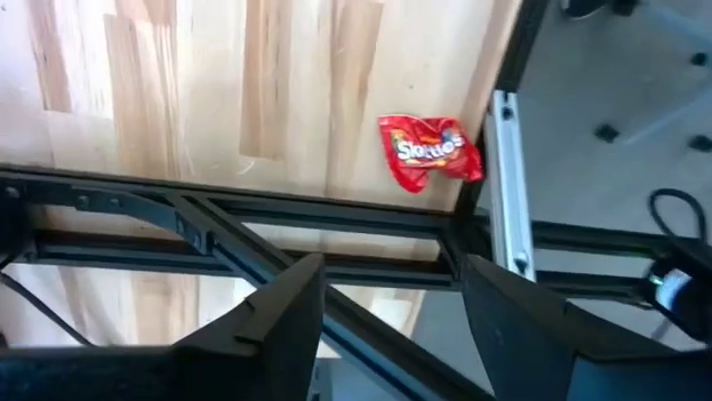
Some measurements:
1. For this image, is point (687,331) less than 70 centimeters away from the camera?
Yes
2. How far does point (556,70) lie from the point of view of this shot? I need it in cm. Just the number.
111.3
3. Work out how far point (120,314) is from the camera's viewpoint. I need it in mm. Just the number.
344
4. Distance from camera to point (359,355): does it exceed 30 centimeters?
No
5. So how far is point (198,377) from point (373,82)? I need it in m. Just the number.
0.263
